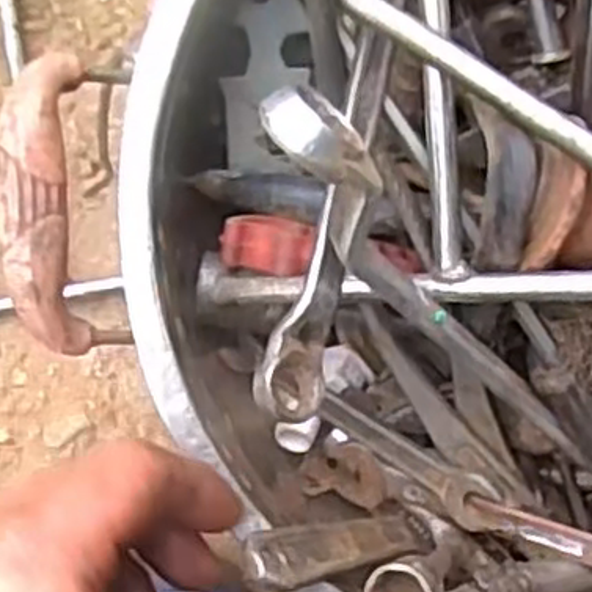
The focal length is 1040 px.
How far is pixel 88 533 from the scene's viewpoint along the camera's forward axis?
243 millimetres

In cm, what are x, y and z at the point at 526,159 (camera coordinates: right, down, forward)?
(6.5, -3.8, 29.0)

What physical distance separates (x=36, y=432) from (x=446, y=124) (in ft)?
0.84

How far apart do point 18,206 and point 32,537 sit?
10.0 centimetres

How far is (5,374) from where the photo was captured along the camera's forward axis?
46.8 centimetres

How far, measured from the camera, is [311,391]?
0.30m

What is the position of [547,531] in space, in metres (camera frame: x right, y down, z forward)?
(0.087, 0.082, 0.352)

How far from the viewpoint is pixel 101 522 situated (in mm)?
247

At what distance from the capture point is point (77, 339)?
31.2 cm

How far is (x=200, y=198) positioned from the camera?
1.221 feet

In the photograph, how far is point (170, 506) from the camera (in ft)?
0.92

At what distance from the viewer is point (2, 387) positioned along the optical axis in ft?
1.54

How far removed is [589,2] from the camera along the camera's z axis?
0.30 meters

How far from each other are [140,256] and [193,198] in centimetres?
6.3

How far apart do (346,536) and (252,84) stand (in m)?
0.16

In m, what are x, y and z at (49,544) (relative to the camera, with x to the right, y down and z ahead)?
(-0.056, 0.057, 0.237)
